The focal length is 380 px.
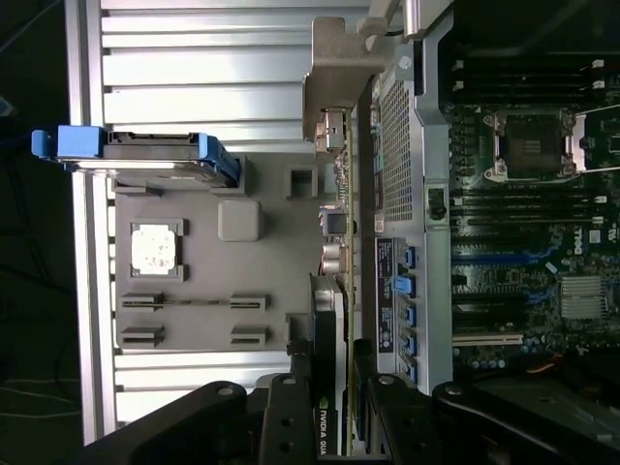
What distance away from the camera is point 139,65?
1.319 feet

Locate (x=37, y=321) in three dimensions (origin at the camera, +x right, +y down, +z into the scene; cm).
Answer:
(-88.8, 27.4, 123.3)

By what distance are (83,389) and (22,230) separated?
3.537ft

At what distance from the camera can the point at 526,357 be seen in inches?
15.54

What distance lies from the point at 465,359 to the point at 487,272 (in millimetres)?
94

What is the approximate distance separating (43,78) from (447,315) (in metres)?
1.49

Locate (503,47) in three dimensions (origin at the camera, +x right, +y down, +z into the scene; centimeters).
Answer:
(19.6, -19.2, 38.1)

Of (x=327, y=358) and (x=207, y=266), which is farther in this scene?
(x=207, y=266)

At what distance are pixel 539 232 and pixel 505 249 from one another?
41mm

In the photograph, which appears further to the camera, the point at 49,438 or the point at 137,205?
the point at 49,438

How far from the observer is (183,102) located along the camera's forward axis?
40.4cm

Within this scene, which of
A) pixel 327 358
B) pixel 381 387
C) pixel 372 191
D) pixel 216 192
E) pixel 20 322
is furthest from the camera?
pixel 20 322

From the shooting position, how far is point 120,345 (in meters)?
0.38

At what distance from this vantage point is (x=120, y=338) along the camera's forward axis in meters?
0.38

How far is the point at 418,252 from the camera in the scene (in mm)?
255

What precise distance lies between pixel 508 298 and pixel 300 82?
31.6cm

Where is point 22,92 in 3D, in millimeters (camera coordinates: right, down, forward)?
(-935, -474, 1232)

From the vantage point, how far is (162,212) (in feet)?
1.31

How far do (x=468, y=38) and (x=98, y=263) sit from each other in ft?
1.44

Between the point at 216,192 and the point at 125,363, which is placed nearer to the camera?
the point at 216,192

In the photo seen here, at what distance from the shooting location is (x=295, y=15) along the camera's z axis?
0.40 metres

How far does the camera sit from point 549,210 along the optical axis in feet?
1.30

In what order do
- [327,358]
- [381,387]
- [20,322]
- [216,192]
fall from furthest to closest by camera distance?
[20,322] > [216,192] > [327,358] > [381,387]
